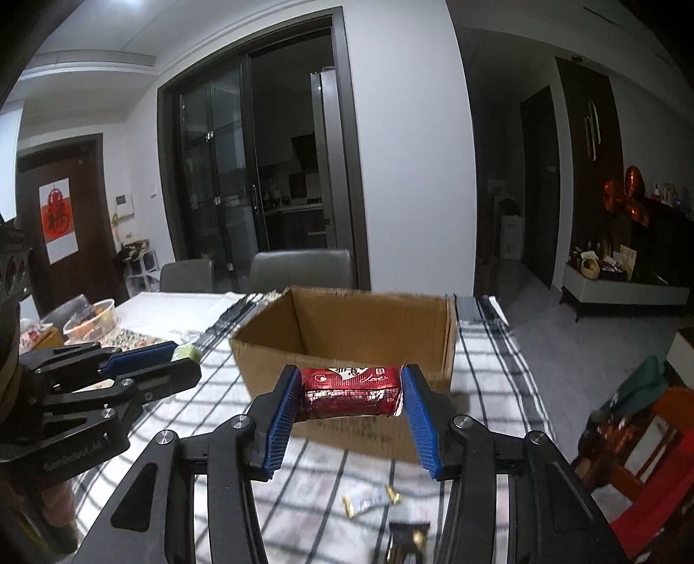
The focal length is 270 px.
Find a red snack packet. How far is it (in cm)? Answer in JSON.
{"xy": [333, 392], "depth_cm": 11.6}
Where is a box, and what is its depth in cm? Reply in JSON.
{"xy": [312, 328], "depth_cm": 40.5}
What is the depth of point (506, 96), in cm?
221.6
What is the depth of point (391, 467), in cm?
26.5
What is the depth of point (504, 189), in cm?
284.4
